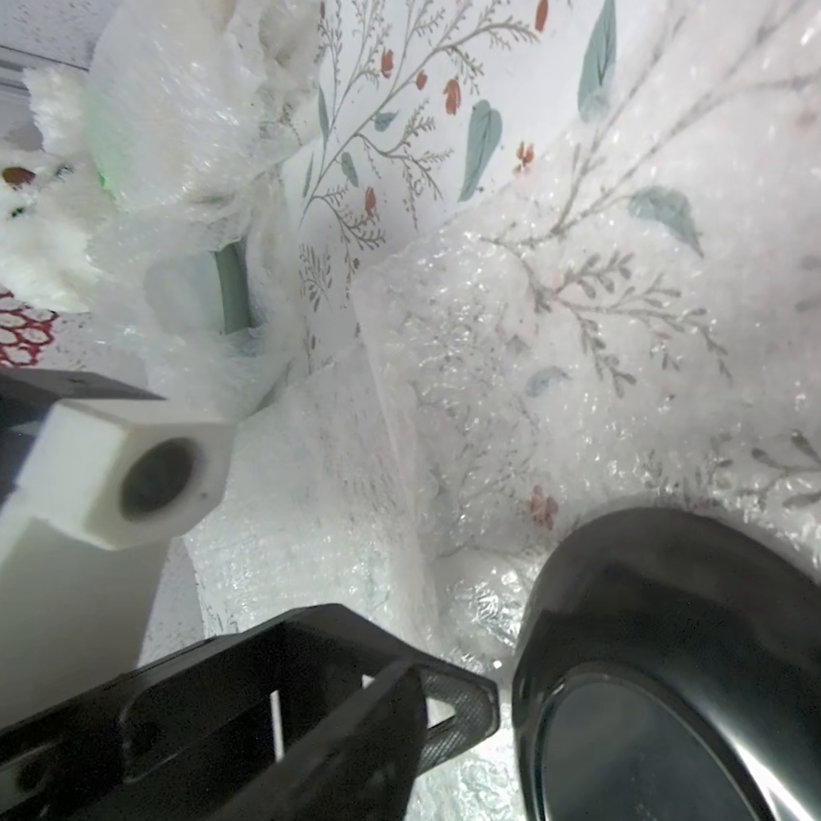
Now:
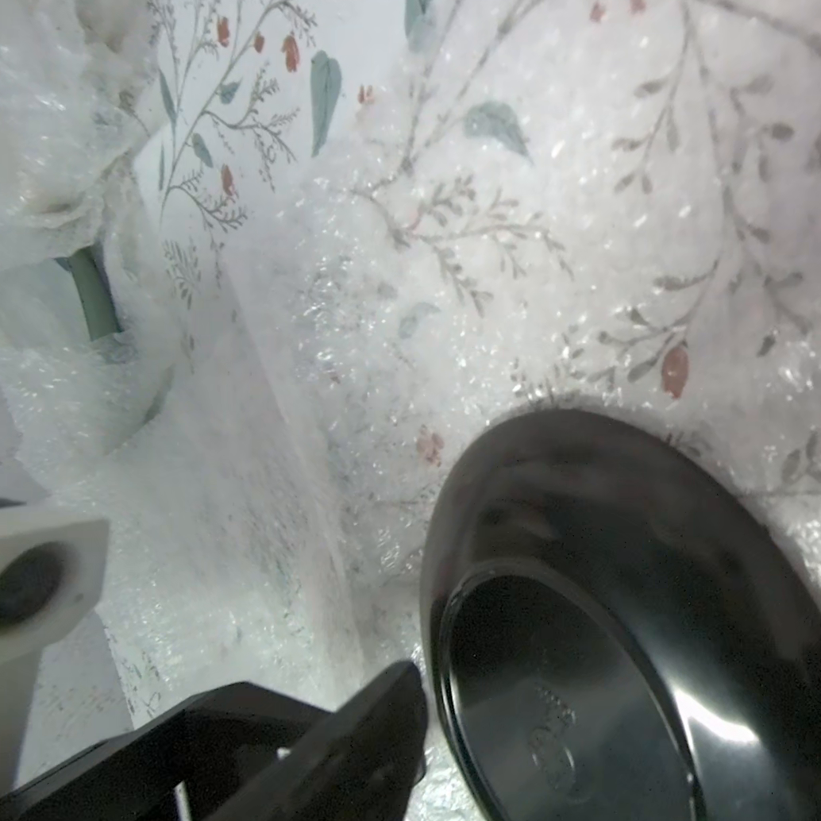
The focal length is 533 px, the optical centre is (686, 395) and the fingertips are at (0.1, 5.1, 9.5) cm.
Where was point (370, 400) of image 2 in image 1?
[486, 446]
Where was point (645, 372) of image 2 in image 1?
[804, 505]
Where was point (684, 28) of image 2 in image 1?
out of view
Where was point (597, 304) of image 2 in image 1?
[755, 419]
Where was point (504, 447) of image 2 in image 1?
[625, 539]
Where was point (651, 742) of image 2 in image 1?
out of view
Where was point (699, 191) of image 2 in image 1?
out of view
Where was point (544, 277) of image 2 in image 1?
[696, 375]
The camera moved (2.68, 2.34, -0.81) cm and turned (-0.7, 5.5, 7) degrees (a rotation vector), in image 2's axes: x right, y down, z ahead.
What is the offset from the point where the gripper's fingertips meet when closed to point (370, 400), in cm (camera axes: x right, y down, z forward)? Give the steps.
Match in image 1: (486, 446)
Lens distortion: small
Corrected for the turn = (486, 446) rotated by (0.7, -5.5, -7) degrees = (433, 470)
Shift in y = 470 - 400 = 70 px
Pixels from centre = 470 - 395 = 75 px
Depth = (focal length · move down - pixels from centre · move ahead) / shift = (533 · 2.34 - 75 · (-0.81)) / 70 = (1247.22 - (-60.75)) / 70 = 1307.97 / 70 = 18.7 cm
Right of the camera = (x - centre x) · depth / focal length = (370 - 686) · 18.7 / 533 = -11.1 cm
Down from the camera = (y - centre y) · depth / focal length = (400 - 395) · 18.7 / 533 = 0.2 cm
From the fingertips = (right, down, depth) - fingertips = (-11.1, 0.2, 18.7) - (0.1, 5.1, 9.5) = (-11.2, -4.9, 9.2) cm
Between the fingers? no
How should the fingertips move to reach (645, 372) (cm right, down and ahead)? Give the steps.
Match in image 1: (804, 505)
Lens distortion: small
Corrected for the turn = (804, 505) rotated by (0.7, -5.5, -7) degrees = (763, 485)
Shift in x = 763 - 645 = 118 px
Pixels from centre = 763 - 686 = 77 px
Depth = (focal length · move right - pixels from centre · move ahead) / shift = (533 · 2.68 - 77 · (-0.81)) / 118 = (1428.44 - (-62.37)) / 118 = 1490.81 / 118 = 12.6 cm
Right of the camera = (x - centre x) · depth / focal length = (645 - 686) · 12.6 / 533 = -1.0 cm
Down from the camera = (y - centre y) · depth / focal length = (372 - 395) · 12.6 / 533 = -0.5 cm
From the fingertips = (right, down, depth) - fingertips = (-1.0, -0.5, 12.6) - (0.1, 5.1, 9.5) = (-1.1, -5.6, 3.1) cm
Between the fingers? no
